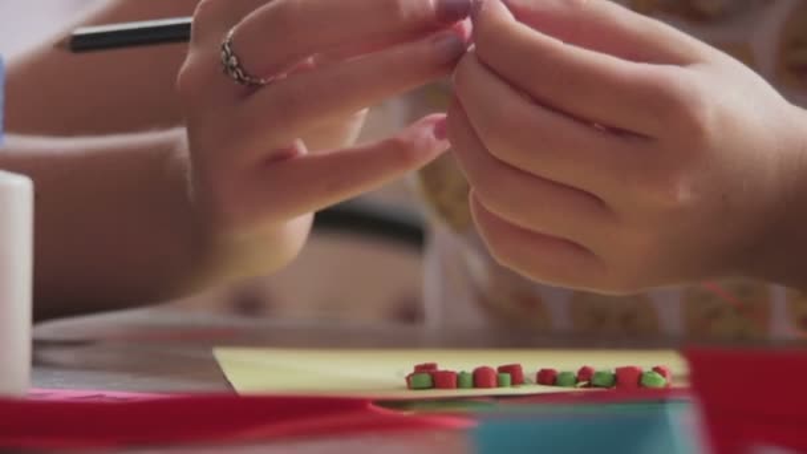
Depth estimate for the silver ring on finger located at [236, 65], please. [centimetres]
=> ~55.6 cm.
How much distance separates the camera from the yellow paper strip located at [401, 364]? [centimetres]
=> ~57.1 cm.
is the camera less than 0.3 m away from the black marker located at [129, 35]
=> Nope.
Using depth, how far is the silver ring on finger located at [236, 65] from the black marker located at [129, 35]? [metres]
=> ~0.071 m.
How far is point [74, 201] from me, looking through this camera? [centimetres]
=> ~64.3 cm.
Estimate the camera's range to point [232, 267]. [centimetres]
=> ~64.7 cm.
